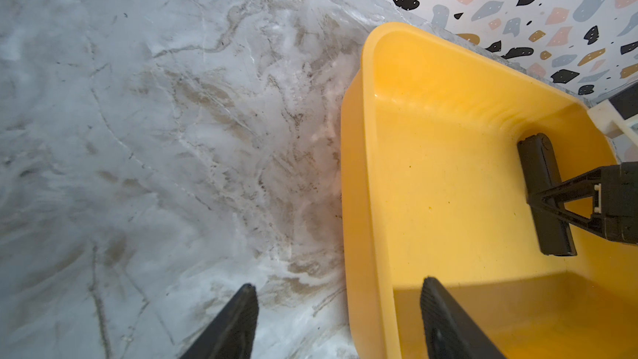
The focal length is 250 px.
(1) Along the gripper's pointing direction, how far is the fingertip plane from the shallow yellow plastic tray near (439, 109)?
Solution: 18.7 cm
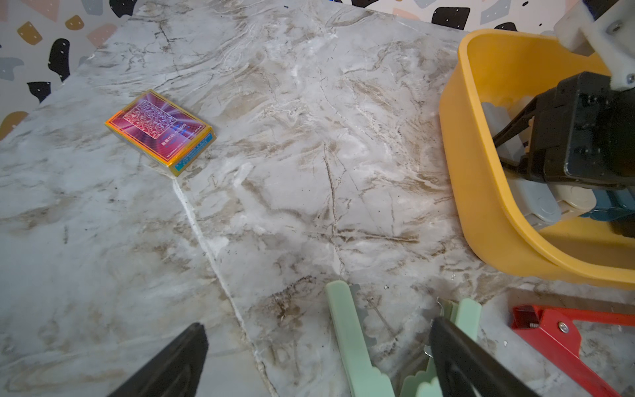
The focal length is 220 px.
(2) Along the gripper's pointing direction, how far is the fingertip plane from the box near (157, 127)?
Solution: 17.4 cm
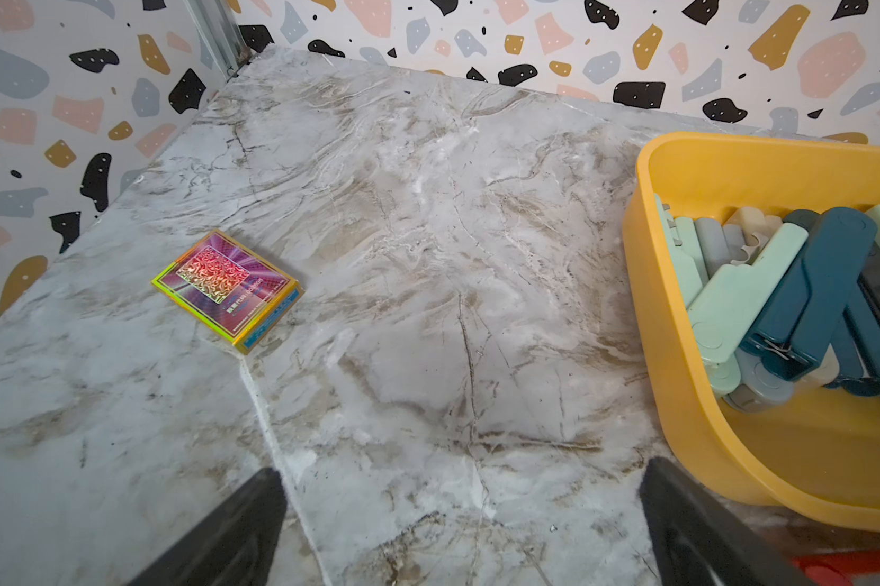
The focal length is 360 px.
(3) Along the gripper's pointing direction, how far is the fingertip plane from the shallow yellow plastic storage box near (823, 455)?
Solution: 9.0 cm
